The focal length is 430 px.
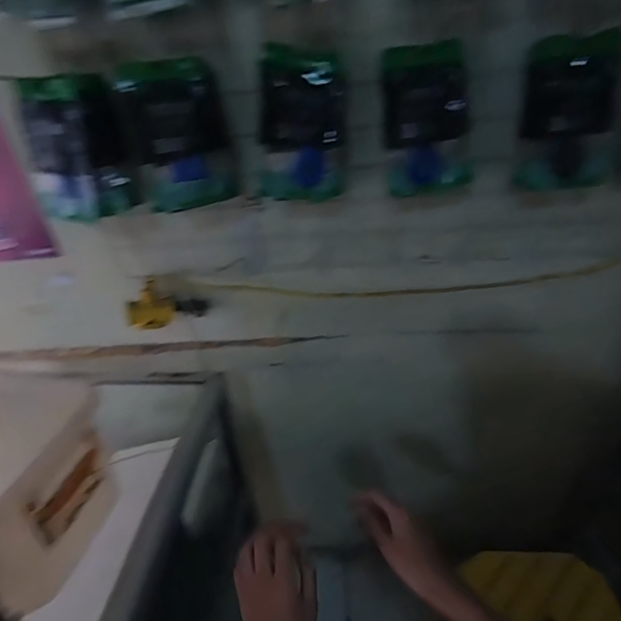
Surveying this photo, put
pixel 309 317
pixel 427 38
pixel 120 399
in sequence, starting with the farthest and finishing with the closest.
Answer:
1. pixel 120 399
2. pixel 309 317
3. pixel 427 38

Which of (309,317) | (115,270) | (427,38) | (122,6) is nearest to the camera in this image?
(122,6)

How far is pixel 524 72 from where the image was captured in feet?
1.88

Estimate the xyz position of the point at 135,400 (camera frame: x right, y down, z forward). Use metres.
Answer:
(-0.412, 0.212, 1.001)

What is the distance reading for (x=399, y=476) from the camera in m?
1.03

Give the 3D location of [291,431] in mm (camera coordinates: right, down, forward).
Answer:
(-46, 293, 1032)

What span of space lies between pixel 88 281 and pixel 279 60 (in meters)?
0.54

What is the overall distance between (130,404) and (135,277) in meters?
0.38

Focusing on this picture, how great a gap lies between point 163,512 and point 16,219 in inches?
22.44

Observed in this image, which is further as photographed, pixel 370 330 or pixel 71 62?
pixel 370 330

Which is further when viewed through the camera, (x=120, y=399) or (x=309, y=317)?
(x=120, y=399)

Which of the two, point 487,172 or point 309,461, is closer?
point 487,172

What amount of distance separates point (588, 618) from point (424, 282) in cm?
67.7

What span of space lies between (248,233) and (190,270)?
14.0cm

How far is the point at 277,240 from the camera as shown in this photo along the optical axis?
0.74m

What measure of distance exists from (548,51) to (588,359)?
2.142 ft

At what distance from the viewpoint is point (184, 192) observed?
60.9 centimetres

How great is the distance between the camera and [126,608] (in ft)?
1.69

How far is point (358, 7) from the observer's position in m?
0.54

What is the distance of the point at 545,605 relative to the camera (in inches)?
31.56

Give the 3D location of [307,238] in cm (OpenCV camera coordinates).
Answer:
(-0.5, -12.4, 73.7)

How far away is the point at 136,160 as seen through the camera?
0.63m

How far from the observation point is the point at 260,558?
425 mm
